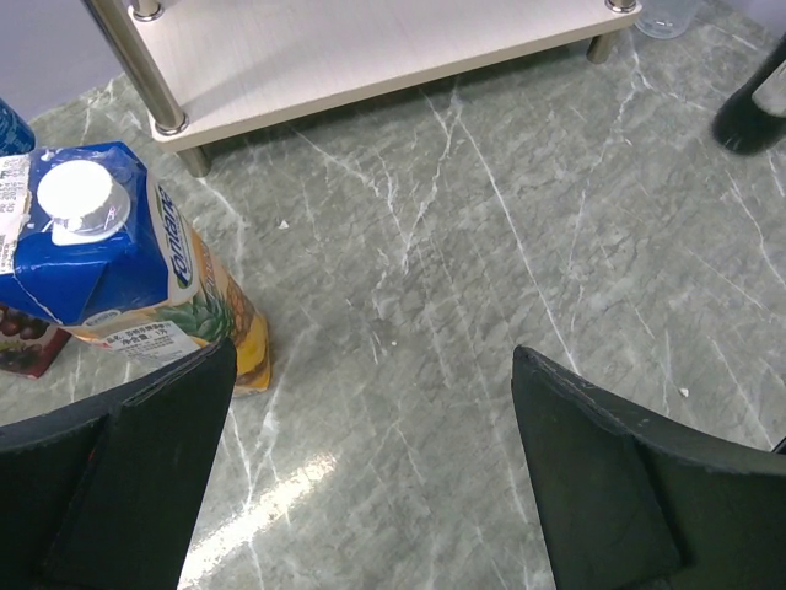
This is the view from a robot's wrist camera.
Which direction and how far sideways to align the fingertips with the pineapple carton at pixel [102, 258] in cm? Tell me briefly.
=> 11.4 centimeters to the left to line up with the pineapple carton at pixel [102, 258].
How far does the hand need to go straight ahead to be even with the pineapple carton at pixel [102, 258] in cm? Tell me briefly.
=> Approx. 5.4 centimeters.
